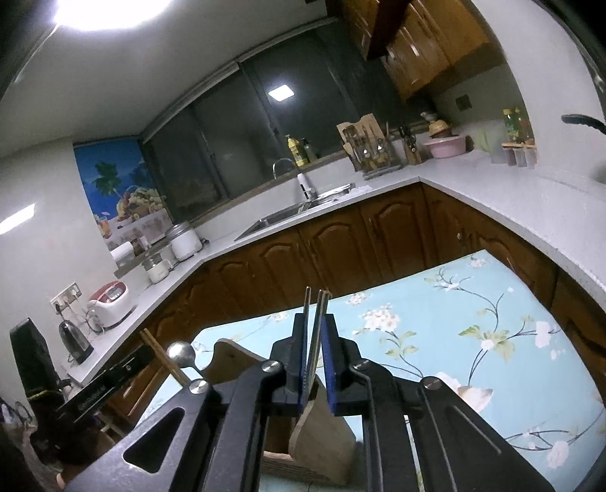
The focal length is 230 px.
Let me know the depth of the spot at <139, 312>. around 41.4 in
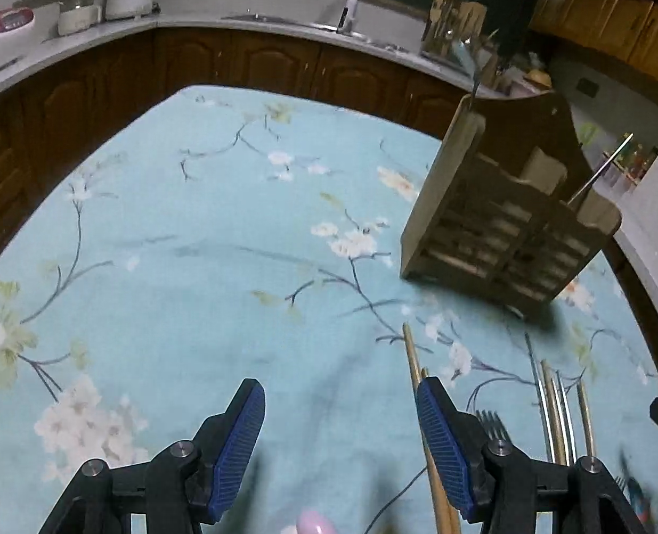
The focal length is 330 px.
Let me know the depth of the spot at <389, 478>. around 6.4 in
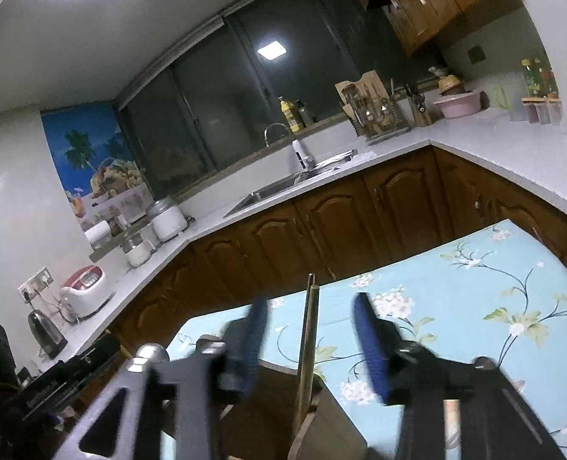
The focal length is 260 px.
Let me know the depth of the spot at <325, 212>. around 51.0 in
